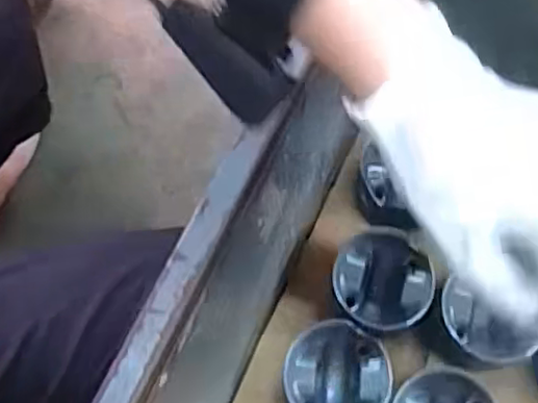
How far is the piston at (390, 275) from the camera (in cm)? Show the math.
Opposite edges: (383, 228), (383, 336)
Physical size ≈ 9.9 cm
Size in the image = 336 - 228 = 108 px
Focal length ≈ 660 px
Distance from the camera = focal length * physical size / size in the image = 660 * 9.9 / 108 = 60.5 cm
